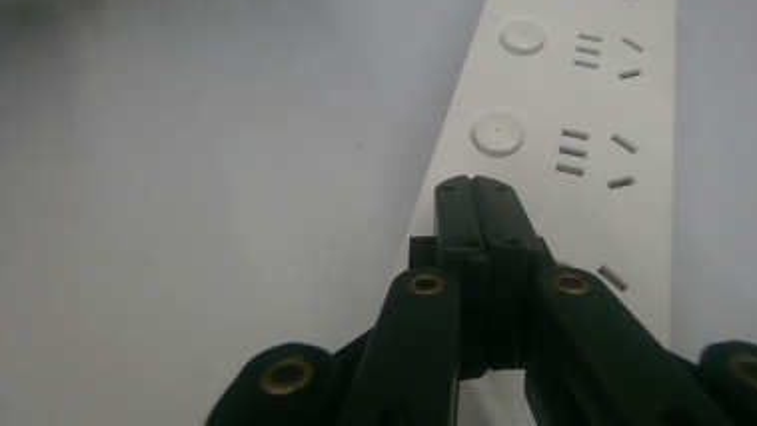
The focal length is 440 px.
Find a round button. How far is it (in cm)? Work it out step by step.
Location: (498, 131)
Edges: (480, 118), (513, 151)
Size in pixels = √((513 − 480)² + (151 − 118)²) = 47 px
Real size ≈ 1.5 cm
Distance from the camera = focal length × real size ÷ size in pixels = 440 × 1.5 ÷ 47 = 14.0 cm
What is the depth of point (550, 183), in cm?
12.4
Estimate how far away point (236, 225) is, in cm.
15.3
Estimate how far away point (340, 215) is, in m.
0.154
